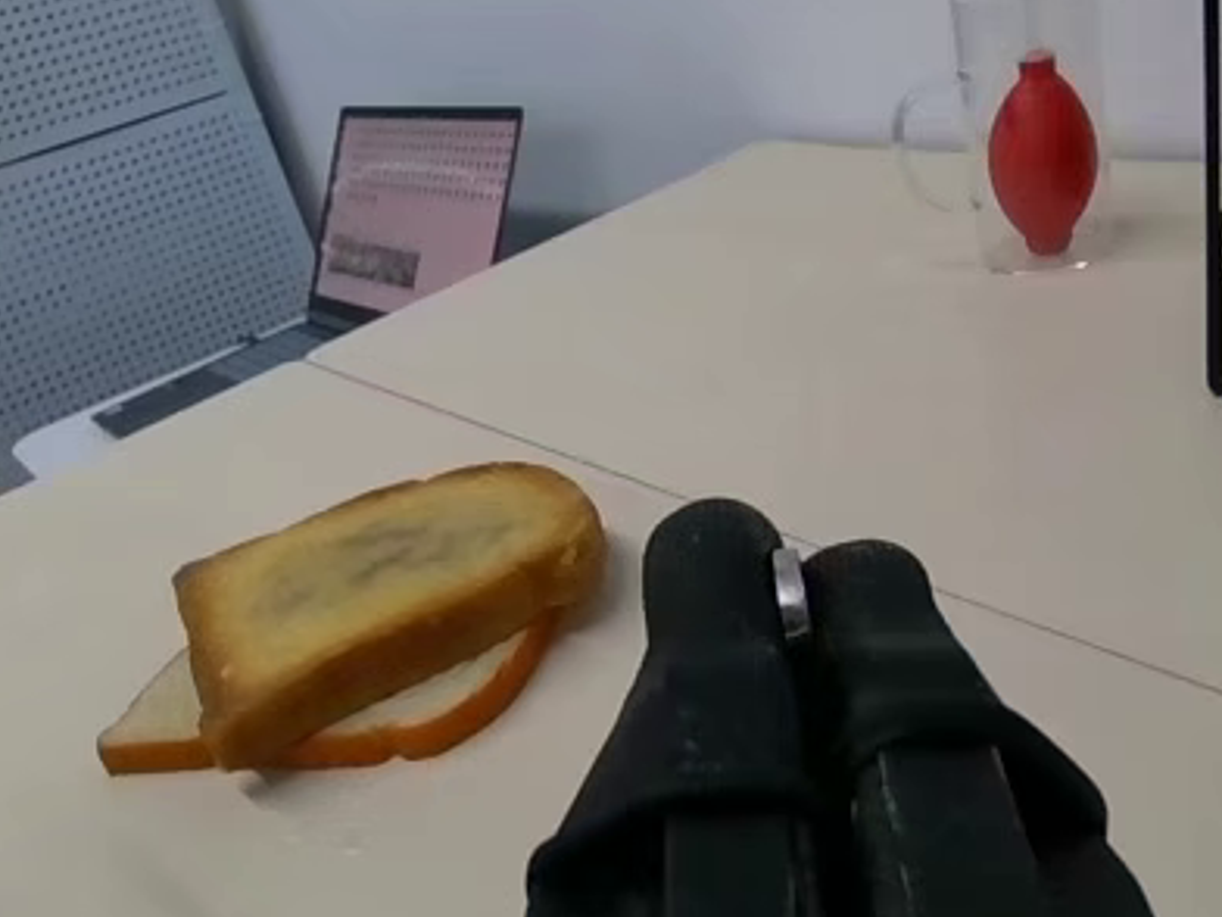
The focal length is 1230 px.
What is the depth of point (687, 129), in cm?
97.4
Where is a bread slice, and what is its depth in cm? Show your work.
Location: (335, 612)
Opposite edges: (194, 678), (596, 517)
Apparent span = sqrt((596 - 194)^2 + (678 - 517)^2) = 433 px
Real span ≈ 13.5 cm
Distance from the camera = focal length * real span / apparent span = 1230 * 13.5 / 433 = 38.3 cm
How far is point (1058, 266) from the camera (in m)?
0.574
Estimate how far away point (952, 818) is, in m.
0.065
